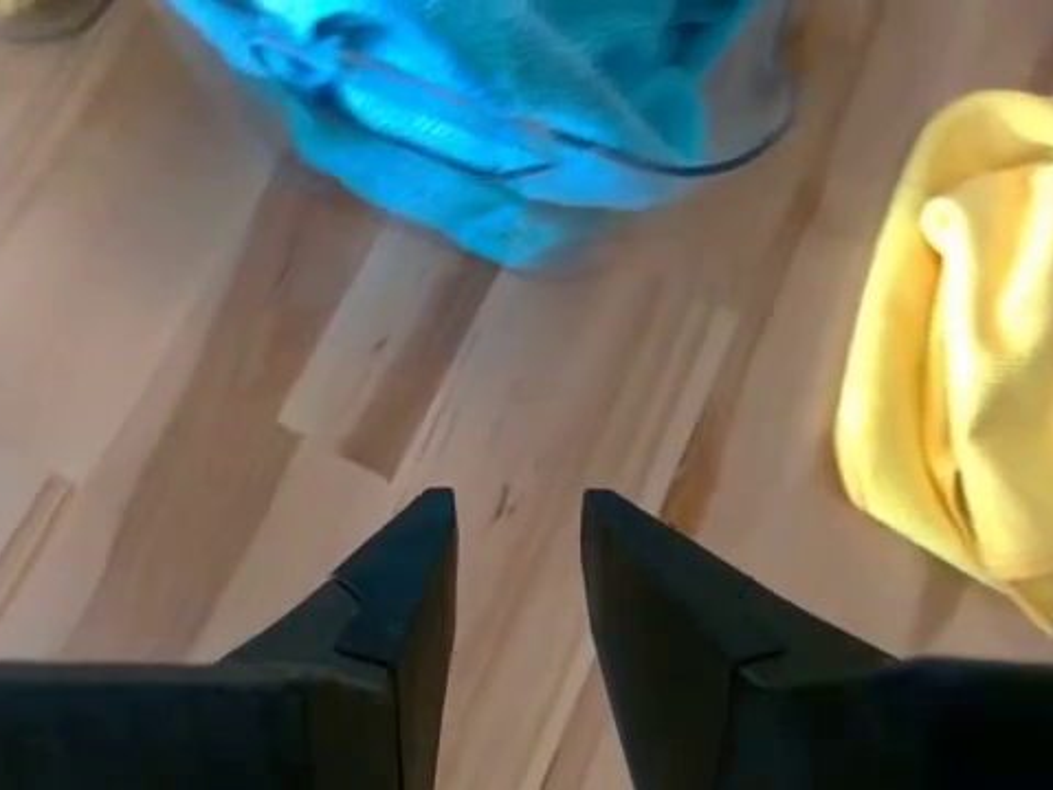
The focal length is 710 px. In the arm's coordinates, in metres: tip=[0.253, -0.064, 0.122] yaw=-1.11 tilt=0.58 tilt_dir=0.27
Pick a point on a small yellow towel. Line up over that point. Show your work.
Small yellow towel: pixel (996, 439)
Where the gripper would land: (447, 545)
Error right in the picture ≈ 0.185 m
Error up in the picture ≈ 0.035 m
Picture right, in the arm's axes = (cos(yaw), sin(yaw)) = (cos(-1.11), sin(-1.11)) = (0.445, -0.896)
Picture up, in the arm's axes = (-sin(yaw), cos(yaw)) = (0.896, 0.445)
Move = error right × picture right + error up × picture up = 0.185 × (0.445, -0.896) + 0.035 × (0.896, 0.445) = (0.114, -0.150) m
New position = tip + move = (0.253, -0.064) + (0.114, -0.150) = (0.367, -0.214) m
Distance to move = √(0.114² + (-0.150)²) = 0.188 m
Already lined up (within 0.02 m)? 0.188 ≥ 0.02, so no
